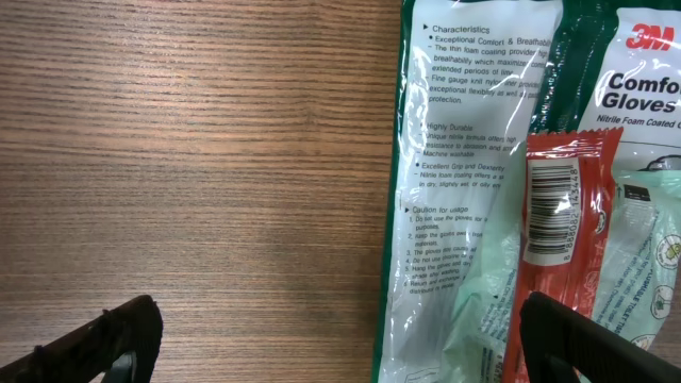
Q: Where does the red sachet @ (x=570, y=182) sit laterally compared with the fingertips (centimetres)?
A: Right 6.6cm
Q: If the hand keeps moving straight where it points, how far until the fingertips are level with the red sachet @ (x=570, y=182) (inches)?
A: 0.7in
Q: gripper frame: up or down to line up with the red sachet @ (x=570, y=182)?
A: Up
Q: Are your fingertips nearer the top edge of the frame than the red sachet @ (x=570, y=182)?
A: No
